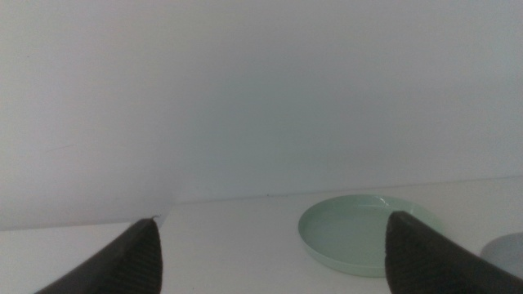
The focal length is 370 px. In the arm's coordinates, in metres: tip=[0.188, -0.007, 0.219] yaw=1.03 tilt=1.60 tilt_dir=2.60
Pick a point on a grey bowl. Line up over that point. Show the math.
Grey bowl: at (508, 248)
Spot straight below the gripper: below the image
Offset right in the image ≈ 0.278 m
Offset up in the image ≈ 0.280 m
Image right, in the arm's axes = (cos(yaw), sin(yaw)) = (cos(1.03), sin(1.03)) = (0.515, 0.857)
Image up, in the arm's axes = (-sin(yaw), cos(yaw)) = (-0.857, 0.515)
Move = offset right * image right + offset up * image up = 0.278 * (0.515, 0.857) + 0.280 * (-0.857, 0.515) = (-0.097, 0.382) m
New position = tip + move = (0.188, -0.007) + (-0.097, 0.382) = (0.091, 0.375) m
Length of the move = sqrt((-0.097)^2 + 0.382^2) = 0.394 m
Lined up before moving (within 0.02 m)? 0.394 >= 0.02, so no
